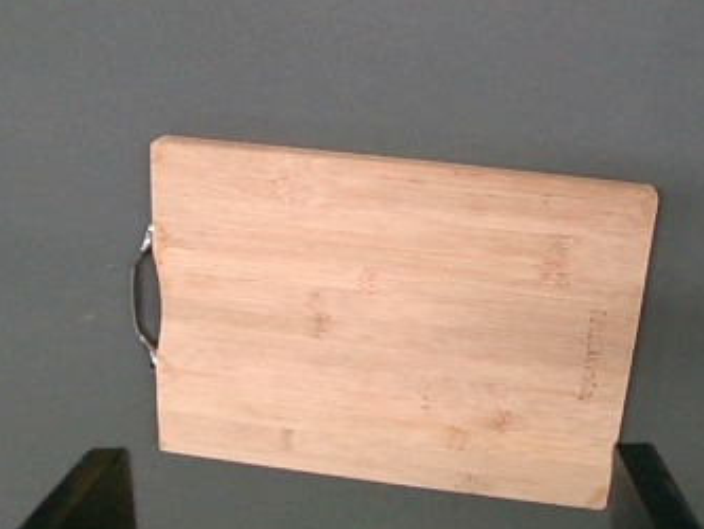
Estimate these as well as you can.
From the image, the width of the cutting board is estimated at 32.5 cm.
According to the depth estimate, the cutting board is 55.8 cm from the camera.
